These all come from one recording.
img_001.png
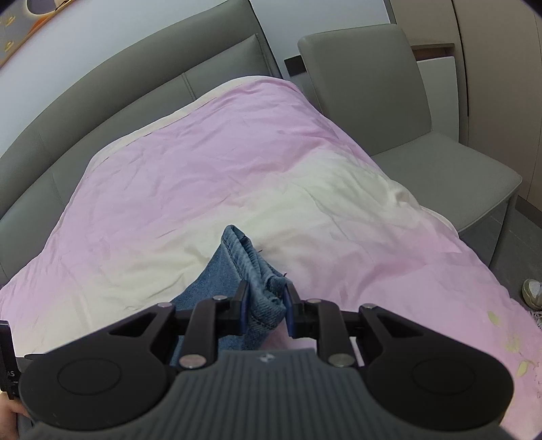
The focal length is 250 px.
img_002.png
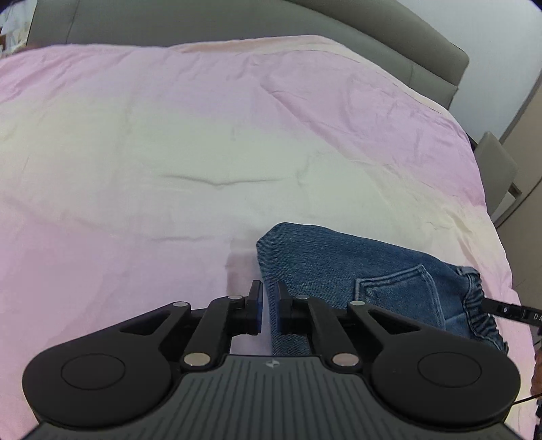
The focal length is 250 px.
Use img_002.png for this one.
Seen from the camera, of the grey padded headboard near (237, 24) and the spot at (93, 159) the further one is the grey padded headboard near (237, 24).
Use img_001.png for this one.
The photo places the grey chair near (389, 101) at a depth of 66.2 cm.
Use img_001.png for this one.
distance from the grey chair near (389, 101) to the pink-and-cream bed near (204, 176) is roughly 61.4 cm
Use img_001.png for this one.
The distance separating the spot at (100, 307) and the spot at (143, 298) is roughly 10.6 cm.
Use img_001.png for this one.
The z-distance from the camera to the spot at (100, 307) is 34.3 cm.
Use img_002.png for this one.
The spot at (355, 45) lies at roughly 68.6 cm from the camera.
